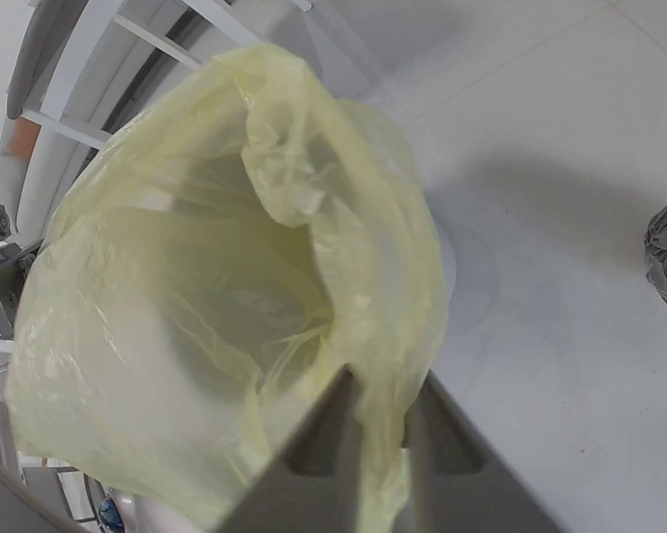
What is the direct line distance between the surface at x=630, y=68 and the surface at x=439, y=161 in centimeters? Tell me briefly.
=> Looks like 28.6 centimeters.
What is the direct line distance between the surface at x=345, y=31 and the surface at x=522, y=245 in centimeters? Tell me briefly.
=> Looks like 53.4 centimeters.
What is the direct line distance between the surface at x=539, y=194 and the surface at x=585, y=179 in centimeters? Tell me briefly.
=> Looks like 5.7 centimeters.
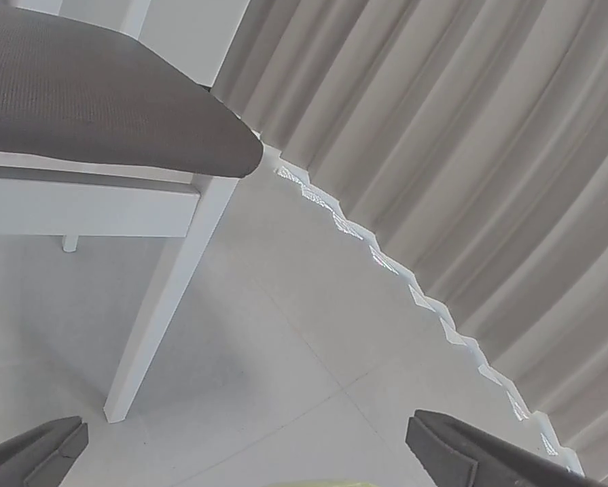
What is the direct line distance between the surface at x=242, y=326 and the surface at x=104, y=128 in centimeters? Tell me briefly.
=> Looks like 63.2 centimeters.
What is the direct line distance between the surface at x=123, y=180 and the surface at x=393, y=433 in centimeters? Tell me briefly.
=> Looks like 76.7 centimeters.
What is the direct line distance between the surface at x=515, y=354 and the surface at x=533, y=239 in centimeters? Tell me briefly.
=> Looks like 40.1 centimeters.
